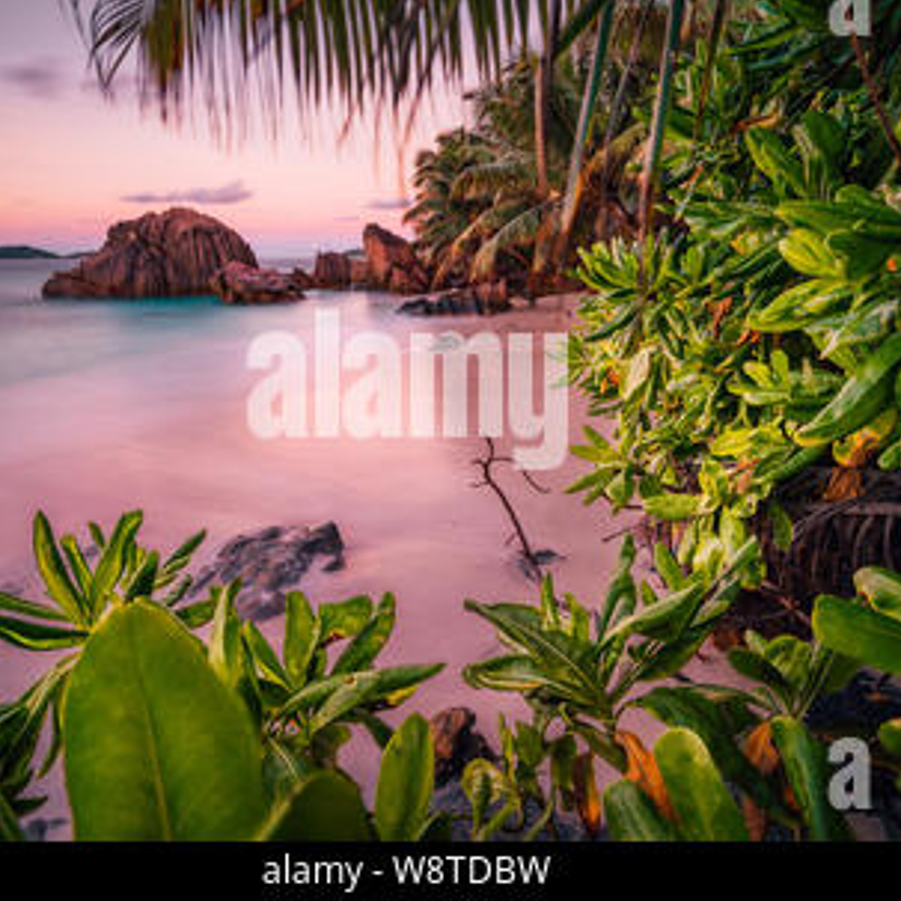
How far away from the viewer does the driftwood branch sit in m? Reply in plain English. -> That's 3.7 m.
